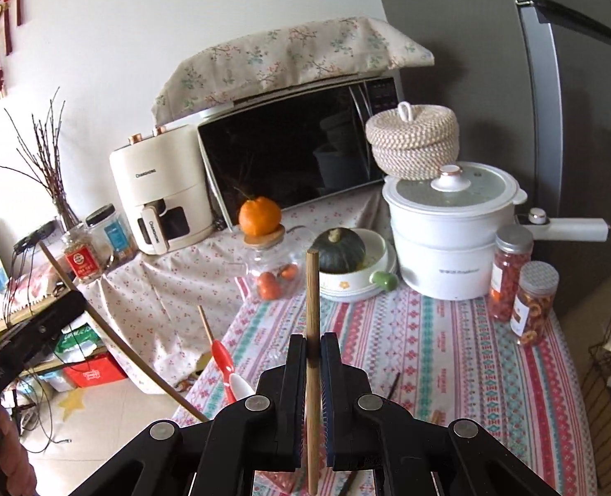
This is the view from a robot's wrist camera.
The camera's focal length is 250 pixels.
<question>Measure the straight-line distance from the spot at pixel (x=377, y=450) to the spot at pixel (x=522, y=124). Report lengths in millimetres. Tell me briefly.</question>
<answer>Best guess: 689 mm.</answer>
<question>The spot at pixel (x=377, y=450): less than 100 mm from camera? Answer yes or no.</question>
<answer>Yes.</answer>
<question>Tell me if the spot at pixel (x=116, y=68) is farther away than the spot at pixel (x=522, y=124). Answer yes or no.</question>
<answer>Yes.</answer>
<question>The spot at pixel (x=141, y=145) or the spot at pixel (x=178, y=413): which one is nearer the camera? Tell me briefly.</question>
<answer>The spot at pixel (x=178, y=413).</answer>
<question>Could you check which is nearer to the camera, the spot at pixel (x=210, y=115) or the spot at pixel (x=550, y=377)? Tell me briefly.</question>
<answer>Closer: the spot at pixel (x=550, y=377)</answer>
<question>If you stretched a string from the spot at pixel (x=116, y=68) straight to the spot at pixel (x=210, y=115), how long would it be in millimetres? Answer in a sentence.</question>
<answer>I'd say 526 mm.</answer>
